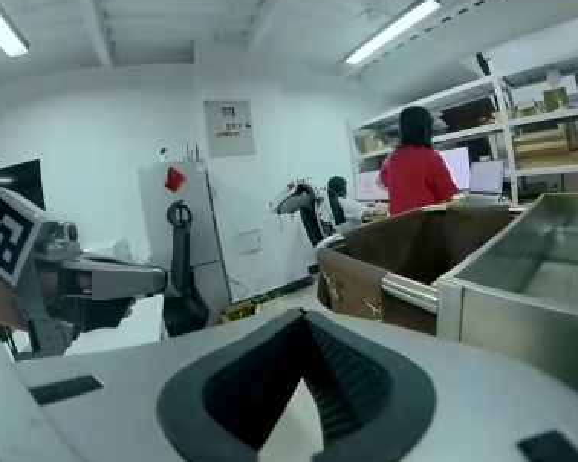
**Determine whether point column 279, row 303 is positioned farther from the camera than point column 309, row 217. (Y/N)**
Y

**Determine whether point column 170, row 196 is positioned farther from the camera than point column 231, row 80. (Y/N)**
N

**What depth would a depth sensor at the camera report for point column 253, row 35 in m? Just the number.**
1.78

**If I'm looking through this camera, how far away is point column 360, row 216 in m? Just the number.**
2.13

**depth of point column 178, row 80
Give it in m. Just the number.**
1.98

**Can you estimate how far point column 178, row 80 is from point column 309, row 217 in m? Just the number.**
2.03

